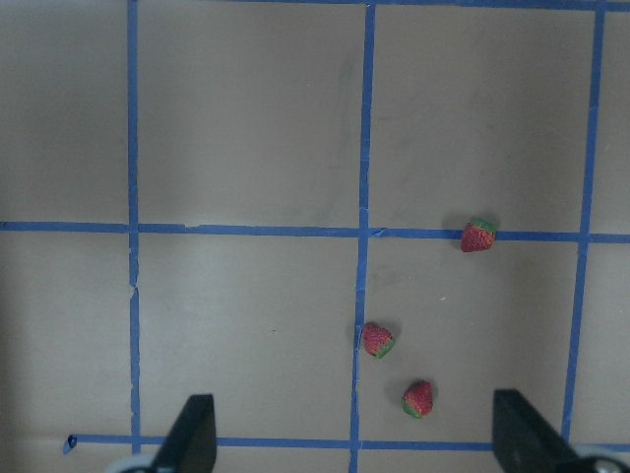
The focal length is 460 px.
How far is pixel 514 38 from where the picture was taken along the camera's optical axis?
0.459 metres

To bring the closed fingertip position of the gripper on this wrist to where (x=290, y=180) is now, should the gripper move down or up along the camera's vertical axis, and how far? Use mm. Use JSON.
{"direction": "up", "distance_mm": 117}

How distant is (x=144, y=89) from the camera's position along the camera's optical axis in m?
0.464

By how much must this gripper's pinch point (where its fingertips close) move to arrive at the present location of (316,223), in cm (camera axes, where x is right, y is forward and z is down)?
(-1.2, 32.3, -7.3)

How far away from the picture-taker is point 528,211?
0.483 m

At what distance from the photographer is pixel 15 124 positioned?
18.42 inches

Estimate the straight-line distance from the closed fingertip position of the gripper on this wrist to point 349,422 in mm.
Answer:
384

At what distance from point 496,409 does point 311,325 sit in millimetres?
363

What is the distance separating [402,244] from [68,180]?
35.6 centimetres

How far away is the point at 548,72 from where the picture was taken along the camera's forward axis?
464 mm

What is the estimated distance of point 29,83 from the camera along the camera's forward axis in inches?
18.21

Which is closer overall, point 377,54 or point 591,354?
point 377,54

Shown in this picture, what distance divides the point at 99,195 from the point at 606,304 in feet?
1.821

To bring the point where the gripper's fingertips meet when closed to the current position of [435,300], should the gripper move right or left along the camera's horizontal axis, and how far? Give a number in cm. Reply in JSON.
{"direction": "right", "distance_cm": 11.7}

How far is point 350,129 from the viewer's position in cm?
47.1

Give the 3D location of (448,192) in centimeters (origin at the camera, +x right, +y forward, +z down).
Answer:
(13.8, 48.0, -4.7)

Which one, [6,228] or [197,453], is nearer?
[197,453]

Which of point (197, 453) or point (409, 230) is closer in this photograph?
point (197, 453)

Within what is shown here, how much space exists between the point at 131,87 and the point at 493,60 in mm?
368

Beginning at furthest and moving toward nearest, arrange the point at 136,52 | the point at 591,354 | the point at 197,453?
the point at 591,354, the point at 136,52, the point at 197,453

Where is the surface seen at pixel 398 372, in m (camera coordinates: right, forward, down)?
(0.090, 0.506, 0.149)

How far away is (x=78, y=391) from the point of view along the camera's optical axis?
0.506 meters

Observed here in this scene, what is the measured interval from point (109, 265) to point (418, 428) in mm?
384

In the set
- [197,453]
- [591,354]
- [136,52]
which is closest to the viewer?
[197,453]

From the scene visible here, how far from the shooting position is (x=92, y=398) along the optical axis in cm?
50.7

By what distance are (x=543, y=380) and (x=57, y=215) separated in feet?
1.827

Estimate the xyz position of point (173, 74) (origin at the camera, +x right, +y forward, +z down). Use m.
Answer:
(-0.145, 0.463, -0.165)
